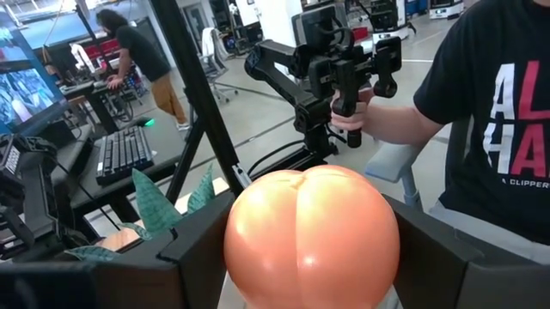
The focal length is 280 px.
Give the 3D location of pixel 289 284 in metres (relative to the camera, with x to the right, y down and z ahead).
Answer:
(0.003, 0.032, 0.071)

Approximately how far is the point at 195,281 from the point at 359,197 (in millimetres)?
49

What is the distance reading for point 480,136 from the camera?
49.4 cm

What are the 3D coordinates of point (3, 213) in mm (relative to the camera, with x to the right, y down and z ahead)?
(-297, 61, 299)

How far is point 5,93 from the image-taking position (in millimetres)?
789

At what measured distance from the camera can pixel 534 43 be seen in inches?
15.26

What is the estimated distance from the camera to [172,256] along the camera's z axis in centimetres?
6.1

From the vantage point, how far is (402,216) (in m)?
0.08

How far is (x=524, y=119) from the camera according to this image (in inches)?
16.55

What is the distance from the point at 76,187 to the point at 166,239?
89.5 cm

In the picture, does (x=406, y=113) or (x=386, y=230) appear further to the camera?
(x=406, y=113)

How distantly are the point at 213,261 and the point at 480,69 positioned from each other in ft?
1.81

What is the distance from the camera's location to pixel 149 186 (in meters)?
0.41

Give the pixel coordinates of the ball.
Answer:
(311,237)

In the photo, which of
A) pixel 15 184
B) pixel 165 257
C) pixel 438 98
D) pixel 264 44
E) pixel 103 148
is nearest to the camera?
pixel 165 257

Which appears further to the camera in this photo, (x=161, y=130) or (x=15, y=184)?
(x=161, y=130)

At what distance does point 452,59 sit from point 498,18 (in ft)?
0.28

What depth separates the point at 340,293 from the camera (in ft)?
0.23
